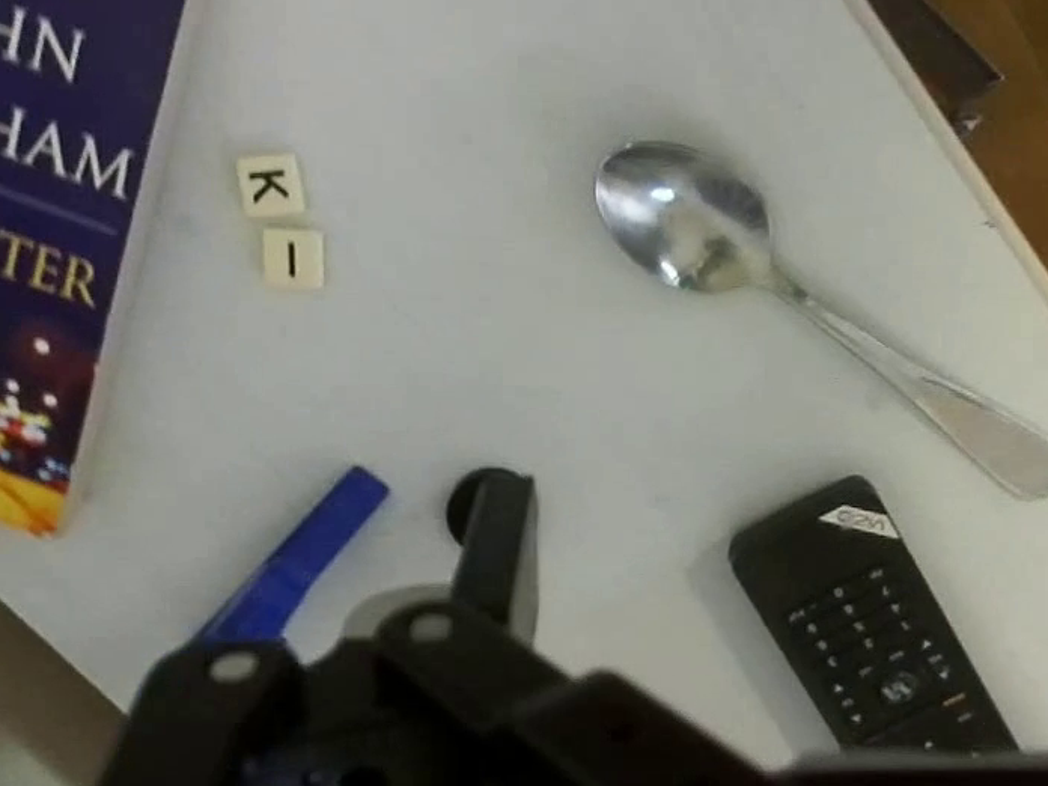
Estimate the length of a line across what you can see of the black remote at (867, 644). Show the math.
Actual span ≈ 5.4 cm
Edges: (801, 682), (939, 605)
Span in pixels = √((939 − 801)² + (682 − 605)²) = 158 px
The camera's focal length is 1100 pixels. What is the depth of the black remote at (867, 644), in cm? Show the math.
Depth = focal length × actual span / span in pixels = 1100 × 5.4 / 158 = 37.6 cm
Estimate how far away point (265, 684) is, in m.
0.10
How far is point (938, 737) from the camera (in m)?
0.38
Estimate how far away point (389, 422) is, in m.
0.38
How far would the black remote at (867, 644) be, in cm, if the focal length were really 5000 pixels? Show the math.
Depth = focal length × actual span / span in pixels = 5000 × 5.4 / 158 = 170.9 cm
